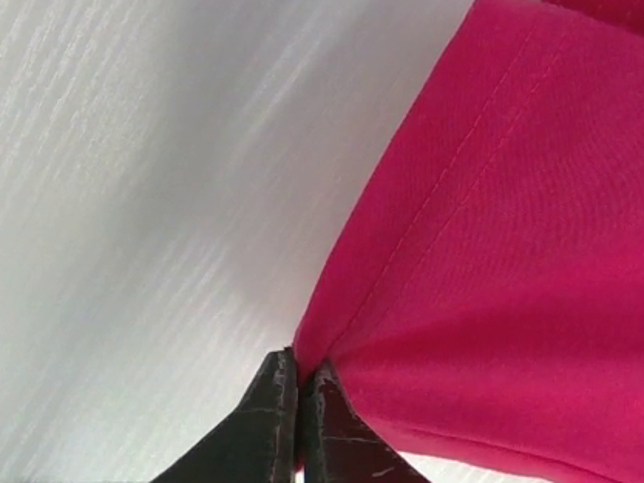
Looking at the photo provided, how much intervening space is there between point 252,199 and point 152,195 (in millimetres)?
25

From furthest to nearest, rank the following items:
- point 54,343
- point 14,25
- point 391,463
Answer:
point 54,343 > point 14,25 > point 391,463

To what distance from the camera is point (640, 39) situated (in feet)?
0.504

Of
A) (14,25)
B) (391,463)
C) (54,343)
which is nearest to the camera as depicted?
(391,463)

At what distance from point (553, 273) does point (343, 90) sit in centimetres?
6.7

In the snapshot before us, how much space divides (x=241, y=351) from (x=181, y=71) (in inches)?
2.95

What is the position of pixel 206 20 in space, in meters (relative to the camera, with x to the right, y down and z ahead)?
(-0.027, -0.050, 0.154)

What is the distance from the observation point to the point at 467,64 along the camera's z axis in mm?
155

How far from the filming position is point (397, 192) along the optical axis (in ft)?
0.525

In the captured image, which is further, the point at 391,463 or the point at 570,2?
the point at 570,2

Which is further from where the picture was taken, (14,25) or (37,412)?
(37,412)

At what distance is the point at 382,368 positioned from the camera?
17.0 cm

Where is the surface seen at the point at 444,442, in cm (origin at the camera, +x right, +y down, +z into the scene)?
(3.3, 5.5, 18.1)

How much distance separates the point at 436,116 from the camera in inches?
6.18

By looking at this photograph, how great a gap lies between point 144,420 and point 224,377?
28 mm

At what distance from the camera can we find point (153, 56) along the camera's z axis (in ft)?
0.510

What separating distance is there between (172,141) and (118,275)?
0.039 metres

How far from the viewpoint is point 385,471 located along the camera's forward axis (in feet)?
0.270

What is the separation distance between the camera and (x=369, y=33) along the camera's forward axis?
158mm

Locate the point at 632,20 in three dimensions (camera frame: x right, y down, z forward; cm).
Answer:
(7.1, -5.0, 15.8)

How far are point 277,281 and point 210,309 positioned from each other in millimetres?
20

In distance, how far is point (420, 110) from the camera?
158mm
